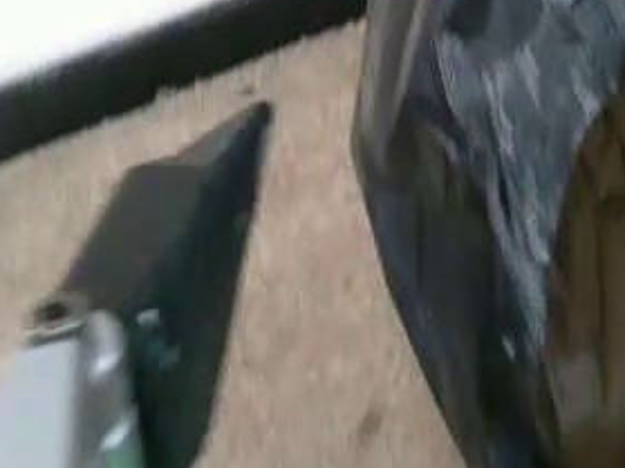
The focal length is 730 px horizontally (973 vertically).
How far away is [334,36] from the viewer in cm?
64.2

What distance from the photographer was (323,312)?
0.494 meters

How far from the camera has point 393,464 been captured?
0.423 m

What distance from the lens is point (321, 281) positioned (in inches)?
20.03

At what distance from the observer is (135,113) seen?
64.5cm

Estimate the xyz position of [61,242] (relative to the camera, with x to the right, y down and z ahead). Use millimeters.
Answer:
(-187, 4, 578)

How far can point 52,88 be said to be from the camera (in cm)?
62.6

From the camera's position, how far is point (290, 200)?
0.555m

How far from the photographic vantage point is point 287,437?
450 mm

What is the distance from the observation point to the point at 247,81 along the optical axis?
0.634 metres

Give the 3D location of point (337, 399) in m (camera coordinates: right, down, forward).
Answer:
(0.017, 0.076, 0.456)

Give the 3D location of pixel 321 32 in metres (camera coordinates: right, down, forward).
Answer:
(0.010, -0.136, 0.645)
